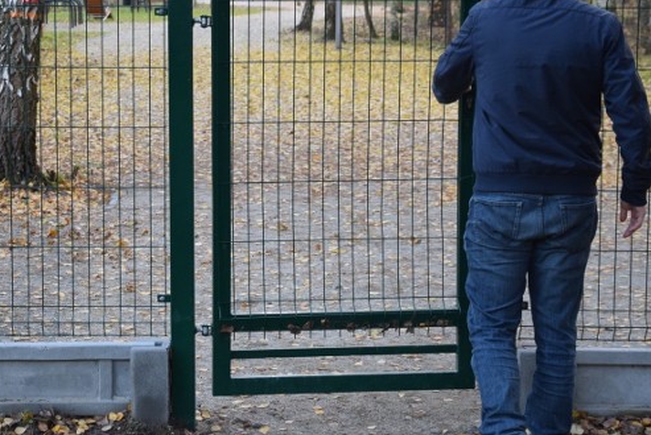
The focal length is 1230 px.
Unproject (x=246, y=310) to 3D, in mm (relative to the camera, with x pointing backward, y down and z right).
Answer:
(-8264, 627, -534)

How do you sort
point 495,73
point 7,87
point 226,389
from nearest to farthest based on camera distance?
point 495,73 < point 226,389 < point 7,87

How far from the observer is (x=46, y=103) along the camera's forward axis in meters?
9.38

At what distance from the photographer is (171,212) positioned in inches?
220

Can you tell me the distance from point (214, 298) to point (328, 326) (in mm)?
555

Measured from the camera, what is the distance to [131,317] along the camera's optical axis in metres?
8.12

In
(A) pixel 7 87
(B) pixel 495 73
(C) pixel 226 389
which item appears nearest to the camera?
(B) pixel 495 73

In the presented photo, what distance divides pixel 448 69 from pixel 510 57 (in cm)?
33

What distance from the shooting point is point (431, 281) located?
9.55 meters

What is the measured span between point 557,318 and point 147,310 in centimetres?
397

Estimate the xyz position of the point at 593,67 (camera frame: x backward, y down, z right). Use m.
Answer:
(-4.84, -0.58, 1.04)

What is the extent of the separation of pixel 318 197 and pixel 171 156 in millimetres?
7122

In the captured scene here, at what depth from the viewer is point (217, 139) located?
18.5ft

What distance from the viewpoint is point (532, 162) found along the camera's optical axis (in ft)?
15.9

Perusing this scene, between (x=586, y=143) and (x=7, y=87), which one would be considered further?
(x=7, y=87)

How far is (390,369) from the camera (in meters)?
6.94

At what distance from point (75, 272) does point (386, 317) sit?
4.03 meters

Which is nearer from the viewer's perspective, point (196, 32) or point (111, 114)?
point (196, 32)

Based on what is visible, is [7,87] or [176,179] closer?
[176,179]

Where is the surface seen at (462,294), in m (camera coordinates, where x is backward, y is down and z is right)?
(-6.02, 0.37, 0.66)

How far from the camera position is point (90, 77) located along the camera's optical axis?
6.88 meters

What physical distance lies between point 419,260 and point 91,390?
485cm

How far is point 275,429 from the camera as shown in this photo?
596cm
